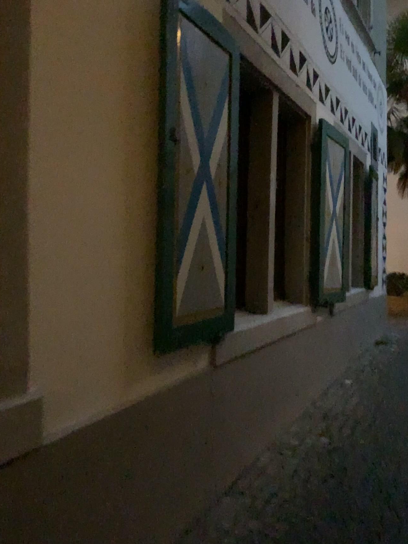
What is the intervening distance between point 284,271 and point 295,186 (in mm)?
726

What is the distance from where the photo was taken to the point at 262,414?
3232 mm

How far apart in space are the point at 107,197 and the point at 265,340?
1.73 metres

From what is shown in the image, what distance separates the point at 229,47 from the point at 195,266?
115 cm

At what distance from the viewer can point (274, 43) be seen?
3.25 meters

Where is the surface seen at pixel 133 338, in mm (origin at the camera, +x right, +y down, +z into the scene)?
(-279, 264, 2027)

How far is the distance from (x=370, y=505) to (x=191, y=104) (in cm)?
218

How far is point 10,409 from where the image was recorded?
144 centimetres

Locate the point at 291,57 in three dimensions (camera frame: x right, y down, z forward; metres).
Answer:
(0.63, -1.55, 3.64)

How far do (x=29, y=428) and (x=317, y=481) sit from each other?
1910 mm

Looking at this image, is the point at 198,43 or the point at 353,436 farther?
the point at 353,436

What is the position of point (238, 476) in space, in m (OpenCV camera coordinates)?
(0.20, 1.15, 2.86)

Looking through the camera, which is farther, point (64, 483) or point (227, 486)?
point (227, 486)

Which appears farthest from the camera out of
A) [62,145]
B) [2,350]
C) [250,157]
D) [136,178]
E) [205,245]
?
[250,157]

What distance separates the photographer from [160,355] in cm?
220

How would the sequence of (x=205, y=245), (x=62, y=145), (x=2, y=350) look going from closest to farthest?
(x=2, y=350) < (x=62, y=145) < (x=205, y=245)

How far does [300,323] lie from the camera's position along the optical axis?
384 centimetres

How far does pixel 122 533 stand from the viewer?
194cm

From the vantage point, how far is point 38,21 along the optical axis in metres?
1.52

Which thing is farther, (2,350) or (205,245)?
(205,245)

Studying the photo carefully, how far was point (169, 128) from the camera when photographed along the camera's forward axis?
2060 mm

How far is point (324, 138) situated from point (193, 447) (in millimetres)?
2796

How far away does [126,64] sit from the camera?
6.28ft
